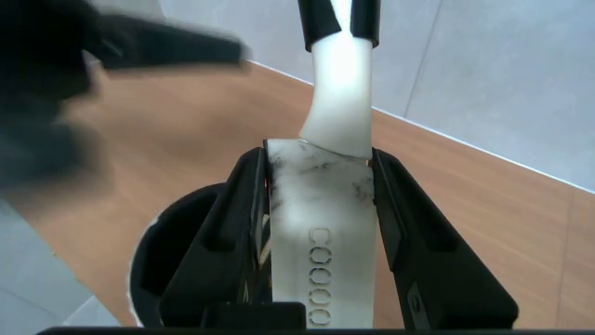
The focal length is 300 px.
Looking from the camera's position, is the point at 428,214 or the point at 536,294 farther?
the point at 536,294

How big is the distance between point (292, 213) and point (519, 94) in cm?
53.1

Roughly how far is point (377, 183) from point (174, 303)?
78 millimetres

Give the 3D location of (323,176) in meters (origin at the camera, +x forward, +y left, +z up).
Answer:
(0.119, -0.011, -0.004)

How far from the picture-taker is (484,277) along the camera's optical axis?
0.070 m

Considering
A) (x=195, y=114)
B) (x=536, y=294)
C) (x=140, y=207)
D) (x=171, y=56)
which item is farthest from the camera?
(x=195, y=114)

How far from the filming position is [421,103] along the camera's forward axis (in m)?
0.600

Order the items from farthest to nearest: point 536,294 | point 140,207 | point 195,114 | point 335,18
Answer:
point 195,114, point 140,207, point 536,294, point 335,18

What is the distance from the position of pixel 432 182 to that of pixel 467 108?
15.5 centimetres

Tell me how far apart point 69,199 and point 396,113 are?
639 millimetres

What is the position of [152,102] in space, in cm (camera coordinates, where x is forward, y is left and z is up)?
(71.6, 33.6, 14.5)

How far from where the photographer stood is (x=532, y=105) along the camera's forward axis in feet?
1.595

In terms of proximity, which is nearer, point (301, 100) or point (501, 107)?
point (501, 107)

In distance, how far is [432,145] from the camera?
0.584 m

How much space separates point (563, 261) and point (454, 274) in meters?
0.502

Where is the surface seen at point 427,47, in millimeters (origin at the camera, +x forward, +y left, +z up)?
(529, -229, 203)

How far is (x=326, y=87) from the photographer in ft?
0.379

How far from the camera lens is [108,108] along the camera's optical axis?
709mm

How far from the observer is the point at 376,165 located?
0.118 meters

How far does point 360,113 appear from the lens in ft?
0.384

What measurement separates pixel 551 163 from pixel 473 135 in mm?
128

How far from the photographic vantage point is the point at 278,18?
678mm

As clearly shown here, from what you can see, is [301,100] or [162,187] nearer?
[162,187]
